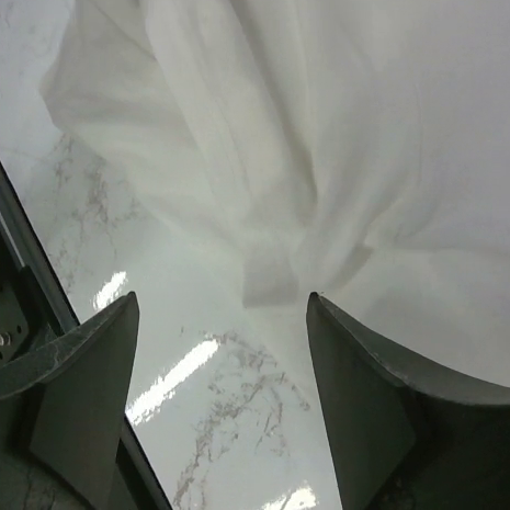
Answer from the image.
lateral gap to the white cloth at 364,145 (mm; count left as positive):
-59
